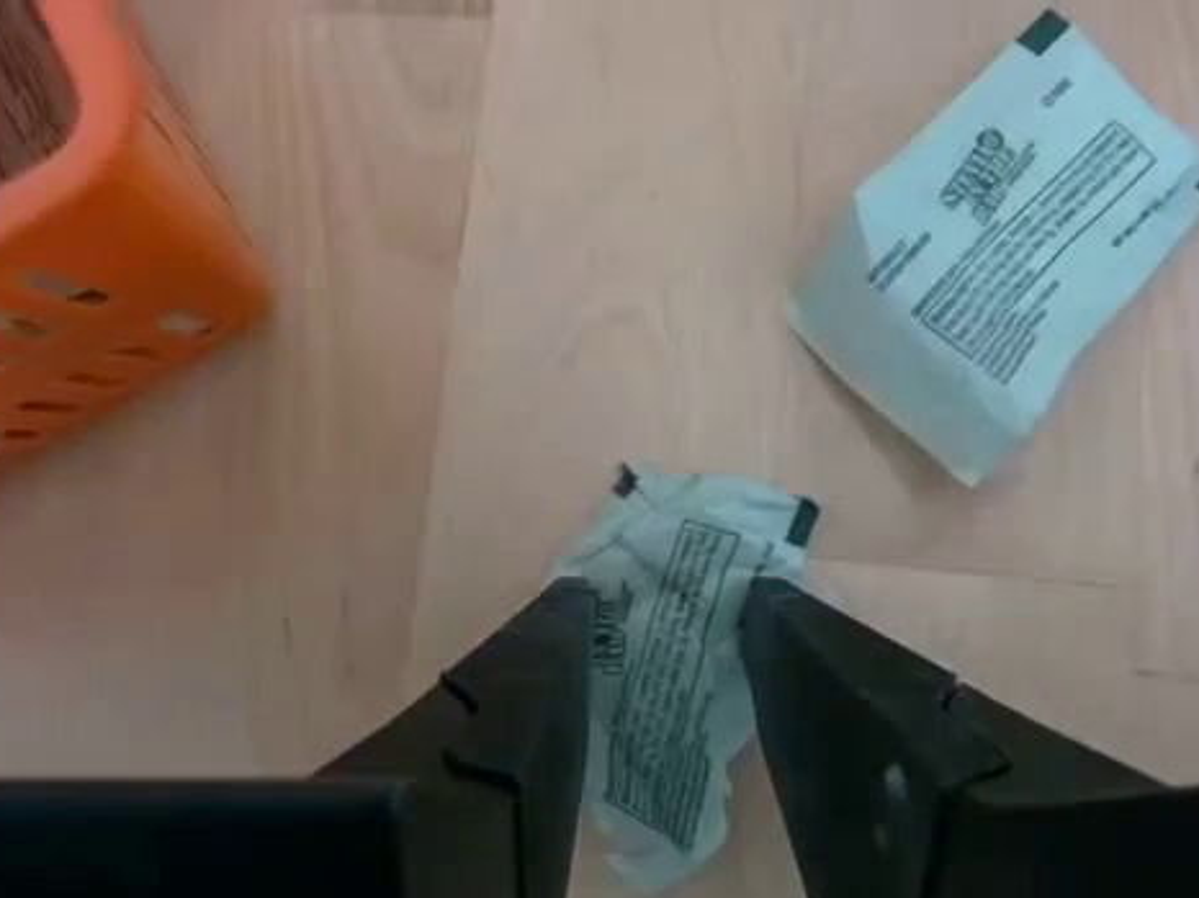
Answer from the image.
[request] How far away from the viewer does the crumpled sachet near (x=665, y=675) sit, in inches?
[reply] 4.0
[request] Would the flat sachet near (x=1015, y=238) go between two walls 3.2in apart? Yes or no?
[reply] Yes.
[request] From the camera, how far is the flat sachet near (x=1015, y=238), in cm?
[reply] 10.3
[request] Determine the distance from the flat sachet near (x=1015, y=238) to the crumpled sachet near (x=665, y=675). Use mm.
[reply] 69
